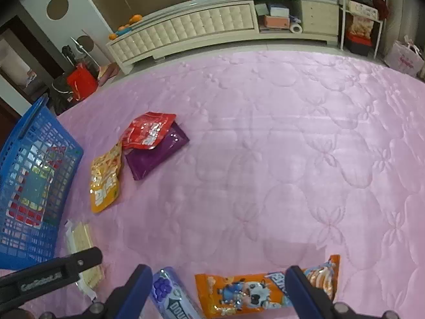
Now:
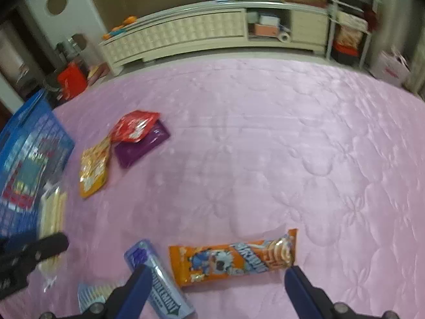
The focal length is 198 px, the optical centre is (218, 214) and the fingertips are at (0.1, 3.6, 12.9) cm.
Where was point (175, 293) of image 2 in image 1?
out of view
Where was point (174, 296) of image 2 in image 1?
out of view
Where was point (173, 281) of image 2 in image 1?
[201, 313]
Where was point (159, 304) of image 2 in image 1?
out of view
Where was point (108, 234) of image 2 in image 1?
[124, 259]
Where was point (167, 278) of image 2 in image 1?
[194, 311]
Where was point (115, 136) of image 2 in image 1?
[127, 142]
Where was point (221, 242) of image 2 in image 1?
[256, 271]
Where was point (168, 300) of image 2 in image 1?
out of view
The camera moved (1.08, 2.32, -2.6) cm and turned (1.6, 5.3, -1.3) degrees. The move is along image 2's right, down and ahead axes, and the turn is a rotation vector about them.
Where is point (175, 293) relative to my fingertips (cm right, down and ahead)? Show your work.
Match in image 1: out of view, so can't triangulate
Estimated depth ≈ 15.0 cm
Right of the camera ≈ -3.4 cm
Down from the camera ≈ 6.5 cm
From the fingertips = (right, down, depth) − fingertips = (-3.4, 6.5, 15.0) − (0.1, 3.6, 12.9) = (-3.5, 2.9, 2.1) cm
Would the fingertips close on that exact spot? no
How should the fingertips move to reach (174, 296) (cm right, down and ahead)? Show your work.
Match in image 1: out of view, so can't triangulate
Estimated depth ≈ 14.9 cm
Right of the camera ≈ -3.5 cm
Down from the camera ≈ 6.7 cm
From the fingertips = (right, down, depth) − fingertips = (-3.5, 6.7, 14.9) − (0.1, 3.6, 12.9) = (-3.6, 3.1, 2.0) cm
Would the fingertips close on that exact spot? no
